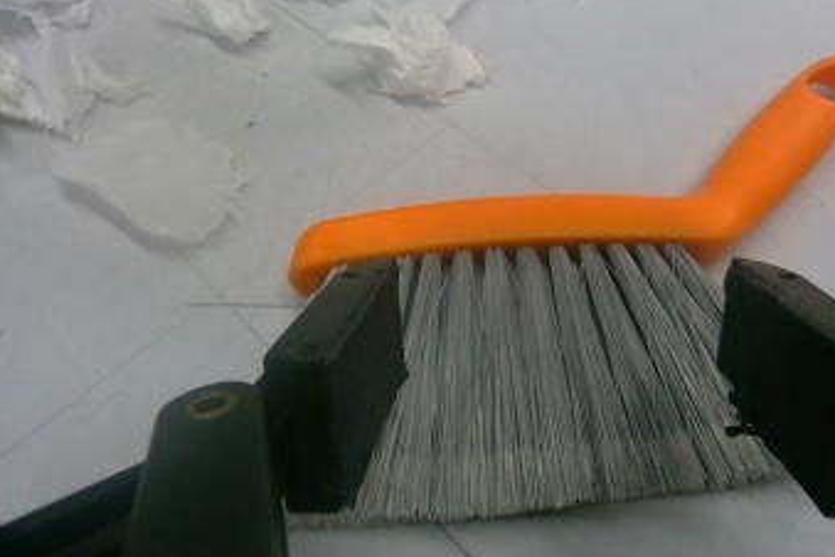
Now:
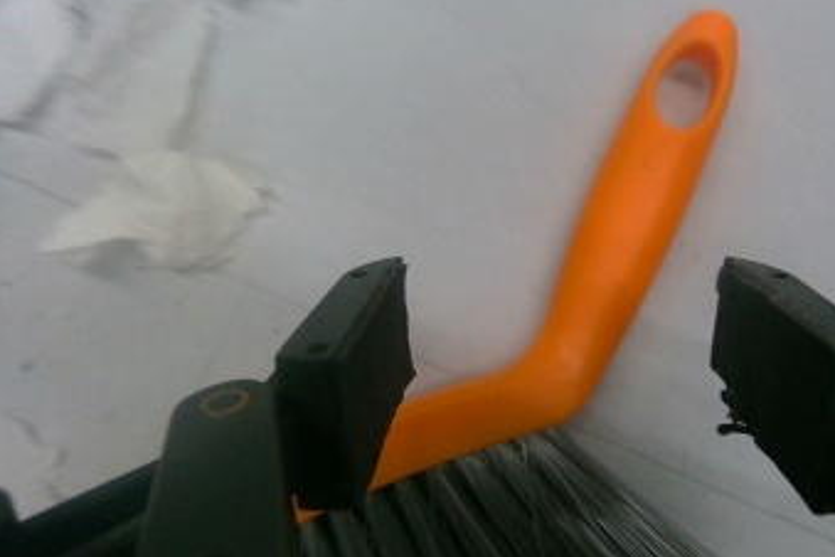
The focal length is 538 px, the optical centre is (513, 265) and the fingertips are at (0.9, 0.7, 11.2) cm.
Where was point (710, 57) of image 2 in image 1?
out of view
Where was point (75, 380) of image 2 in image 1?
[283, 142]
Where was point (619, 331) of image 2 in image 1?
[761, 213]
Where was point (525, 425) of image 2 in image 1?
[689, 234]
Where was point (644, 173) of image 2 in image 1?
[795, 115]
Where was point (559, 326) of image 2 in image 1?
[719, 187]
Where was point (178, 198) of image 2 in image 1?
[438, 41]
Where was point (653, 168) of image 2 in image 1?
[803, 114]
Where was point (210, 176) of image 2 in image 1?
[456, 50]
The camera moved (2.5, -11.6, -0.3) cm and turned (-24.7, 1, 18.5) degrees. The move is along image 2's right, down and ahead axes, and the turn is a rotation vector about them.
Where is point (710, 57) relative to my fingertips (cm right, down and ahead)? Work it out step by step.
Same point in image 1: out of view, so can't triangulate
Depth by eye ≈ 14.0 cm
Right of the camera = (x - centre x) × depth / focal length = (710 - 513) × 14.0 / 538 = 5.1 cm
Down from the camera = (y - centre y) × depth / focal length = (57 - 265) × 14.0 / 538 = -5.4 cm
From the fingertips = (right, down, depth) - fingertips = (5.1, -5.4, 14.0) - (0.9, 0.7, 11.2) = (4.2, -6.1, 2.8) cm
Between the fingers? no
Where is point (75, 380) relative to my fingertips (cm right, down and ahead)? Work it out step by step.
Same point in image 1: (283, 142)
Lens distortion: small
With the camera's turn undone = (283, 142) rotated by (24.7, -1, -18.5) degrees = (153, -38)
Parallax in y = -38 - 380 = -418 px
Pixels from centre = -38 - 265 = -303 px
Depth = (focal length × move down - pixels from centre × move ahead) / parallax = (538 × (-11.6) - (-303) × (-0.3)) / (-418) = (-6240.8 - 90.9) / (-418) = -6331.7 / (-418) = 15.1 cm
Right of the camera ≈ -12.5 cm
Down from the camera ≈ 3.3 cm
From the fingertips = (right, down, depth) - fingertips = (-12.5, 3.3, 15.1) - (0.9, 0.7, 11.2) = (-13.4, 2.6, 3.9) cm
Between the fingers? no
